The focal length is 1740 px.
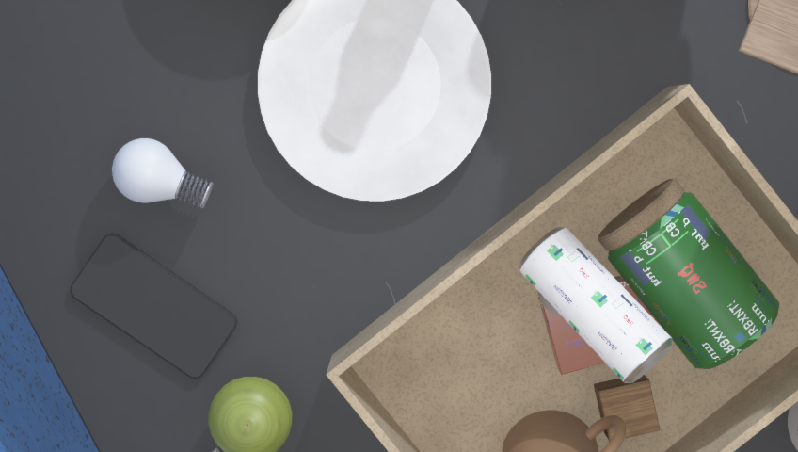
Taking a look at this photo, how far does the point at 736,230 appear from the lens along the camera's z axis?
60.65 inches

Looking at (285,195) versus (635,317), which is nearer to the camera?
(635,317)

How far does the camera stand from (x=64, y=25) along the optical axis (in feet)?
5.033

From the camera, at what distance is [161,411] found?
5.101ft

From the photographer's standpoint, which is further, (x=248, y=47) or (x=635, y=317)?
(x=248, y=47)

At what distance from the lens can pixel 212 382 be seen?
1.553 metres

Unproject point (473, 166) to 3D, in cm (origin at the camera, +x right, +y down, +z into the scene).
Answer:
(6.6, -5.3, 154.1)

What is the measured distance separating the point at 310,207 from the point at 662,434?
373 millimetres

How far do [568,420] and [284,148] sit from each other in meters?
0.342

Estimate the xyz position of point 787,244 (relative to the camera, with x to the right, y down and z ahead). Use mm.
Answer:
(337, 16, 1513)

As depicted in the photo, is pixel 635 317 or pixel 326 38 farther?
pixel 326 38

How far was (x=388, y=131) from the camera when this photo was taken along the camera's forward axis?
1535 mm

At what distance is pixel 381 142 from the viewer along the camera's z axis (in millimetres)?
1536

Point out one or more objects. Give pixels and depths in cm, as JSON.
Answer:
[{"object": "plate", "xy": [375, 92], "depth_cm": 153.3}, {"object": "block", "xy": [628, 405], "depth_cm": 150.5}]

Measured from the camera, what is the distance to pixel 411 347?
5.078 feet

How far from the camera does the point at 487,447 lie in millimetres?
1553

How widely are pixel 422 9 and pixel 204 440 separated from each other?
428 millimetres

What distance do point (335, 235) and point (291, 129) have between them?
10.3cm
